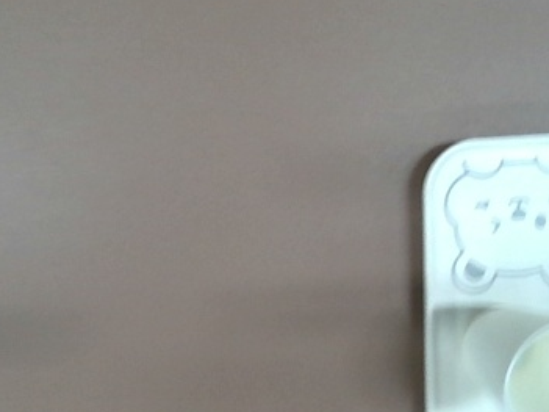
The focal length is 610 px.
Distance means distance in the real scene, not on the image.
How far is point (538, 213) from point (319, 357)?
182 millimetres

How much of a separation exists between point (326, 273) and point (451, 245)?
8.9 centimetres

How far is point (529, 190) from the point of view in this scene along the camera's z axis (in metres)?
0.434

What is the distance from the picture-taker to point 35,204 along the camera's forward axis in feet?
1.270

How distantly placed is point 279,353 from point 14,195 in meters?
0.206

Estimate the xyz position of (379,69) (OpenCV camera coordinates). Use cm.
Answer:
(6.8, -8.8, 41.4)

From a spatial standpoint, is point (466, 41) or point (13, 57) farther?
point (466, 41)

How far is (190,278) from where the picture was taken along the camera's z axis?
403 millimetres

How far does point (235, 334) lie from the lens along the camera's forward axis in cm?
40.9

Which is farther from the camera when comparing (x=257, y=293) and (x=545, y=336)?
(x=257, y=293)

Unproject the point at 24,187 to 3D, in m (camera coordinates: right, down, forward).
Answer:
(-0.163, -0.012, 0.386)

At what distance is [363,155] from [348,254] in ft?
0.219

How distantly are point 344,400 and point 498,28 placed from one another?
0.888 ft

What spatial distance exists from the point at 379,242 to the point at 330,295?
0.049 meters

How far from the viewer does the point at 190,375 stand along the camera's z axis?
40.6cm

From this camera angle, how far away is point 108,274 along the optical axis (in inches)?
15.58

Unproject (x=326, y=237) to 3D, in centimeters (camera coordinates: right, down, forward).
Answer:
(3.4, 2.2, 41.5)

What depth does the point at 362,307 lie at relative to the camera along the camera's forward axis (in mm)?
421

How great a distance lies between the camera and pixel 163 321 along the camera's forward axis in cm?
40.2

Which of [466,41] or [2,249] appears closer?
[2,249]

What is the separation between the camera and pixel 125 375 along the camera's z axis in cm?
40.0
